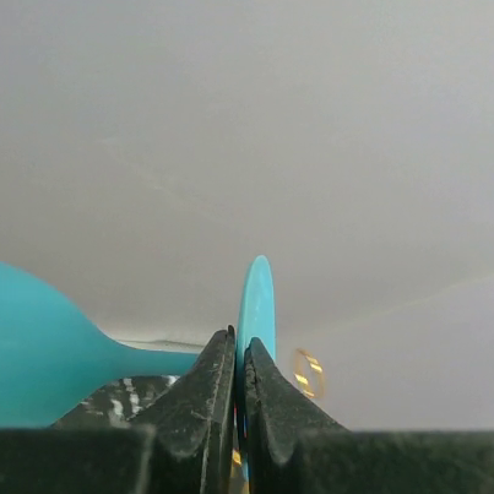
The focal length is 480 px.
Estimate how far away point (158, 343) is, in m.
0.770
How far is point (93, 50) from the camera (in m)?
0.278
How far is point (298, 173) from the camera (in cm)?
44.8
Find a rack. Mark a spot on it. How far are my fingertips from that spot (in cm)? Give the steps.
Where the fingertips would meet: pixel (238, 345), depth ≈ 14.9 cm
Rack: pixel (308, 370), depth ≈ 97.1 cm
Forward = object depth - fingertip depth = 97.1 - 14.9 = 82.2 cm
Right of the fingertips ≈ 13.0 cm
Down from the fingertips ≈ 15.6 cm
Distance = sqrt(forward^2 + right^2 + down^2) = sqrt(82.2^2 + 13.0^2 + 15.6^2) = 84.7 cm
